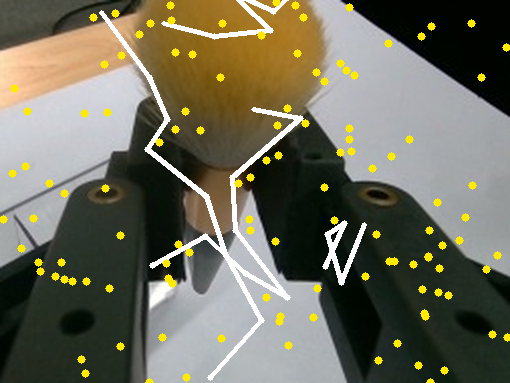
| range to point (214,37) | 7.4 cm |
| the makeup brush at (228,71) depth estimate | 7.6 cm |
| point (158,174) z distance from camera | 8.5 cm |
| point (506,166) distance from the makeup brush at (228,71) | 52.6 cm |
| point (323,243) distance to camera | 9.0 cm |
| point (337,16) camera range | 62.0 cm |
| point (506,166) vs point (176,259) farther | Point (506,166) |
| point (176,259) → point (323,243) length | 3.0 cm |
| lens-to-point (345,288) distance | 8.4 cm |
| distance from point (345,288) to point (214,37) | 5.1 cm |
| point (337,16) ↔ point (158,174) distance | 60.2 cm |
